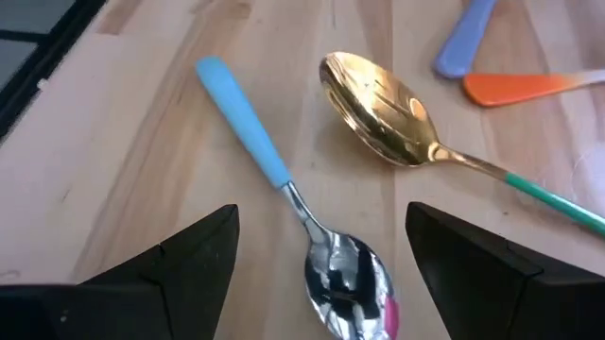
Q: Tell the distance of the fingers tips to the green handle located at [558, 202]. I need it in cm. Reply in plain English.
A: The gap from the gripper tips to the green handle located at [558, 202] is around 9.6 cm.
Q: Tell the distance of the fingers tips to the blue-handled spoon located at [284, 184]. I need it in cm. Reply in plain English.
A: The gap from the gripper tips to the blue-handled spoon located at [284, 184] is around 2.9 cm.
